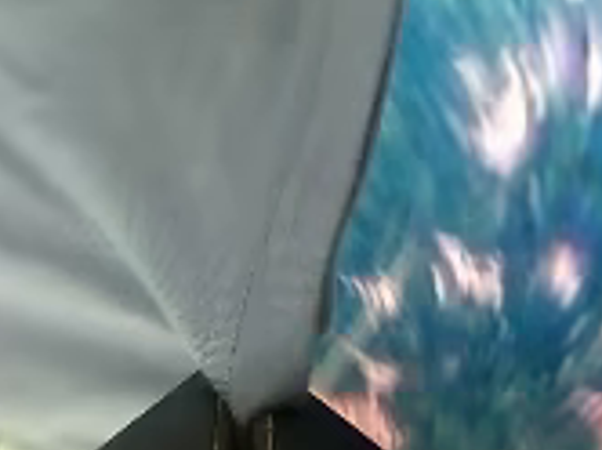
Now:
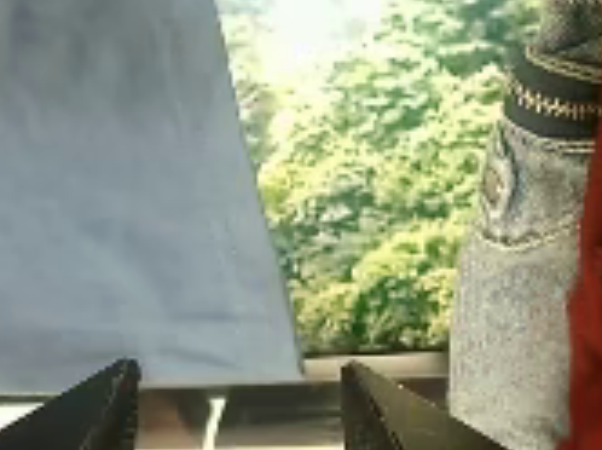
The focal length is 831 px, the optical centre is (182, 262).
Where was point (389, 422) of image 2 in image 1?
on the gripper
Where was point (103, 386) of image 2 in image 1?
on the gripper
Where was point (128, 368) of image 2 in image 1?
on the gripper
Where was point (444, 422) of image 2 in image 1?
on the gripper
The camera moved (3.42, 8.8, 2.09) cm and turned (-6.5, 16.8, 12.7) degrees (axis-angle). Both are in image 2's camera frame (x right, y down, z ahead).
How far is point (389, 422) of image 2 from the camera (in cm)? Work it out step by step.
Same point in image 1: it moves with the camera, so can't triangulate
Depth by eye ~ 13.3 cm
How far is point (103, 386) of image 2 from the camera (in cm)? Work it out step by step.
Same point in image 1: it moves with the camera, so can't triangulate
Depth by eye ~ 14.8 cm
